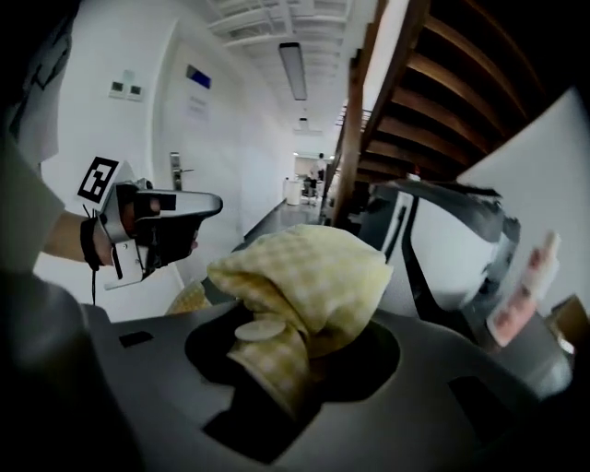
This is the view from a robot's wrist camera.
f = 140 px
the spot at pixel 177,207 to the spot at pixel 271,127 straight line (feet) = 9.4
the spot at pixel 193,241 depth (feet) = 0.6
the spot at pixel 362,215 vs the spot at pixel 417,166 nearer camera = spot at pixel 417,166
the spot at pixel 239,112 depth (from camera) (feet) = 4.0
distance between the spot at pixel 282,146 and the spot at pixel 362,215 (feet) = 8.9
the spot at pixel 271,127 range from camera (feet) = 7.4
depth at the spot at pixel 282,146 (feet) = 10.3
distance from camera to the spot at pixel 177,207 (feet) = 0.4
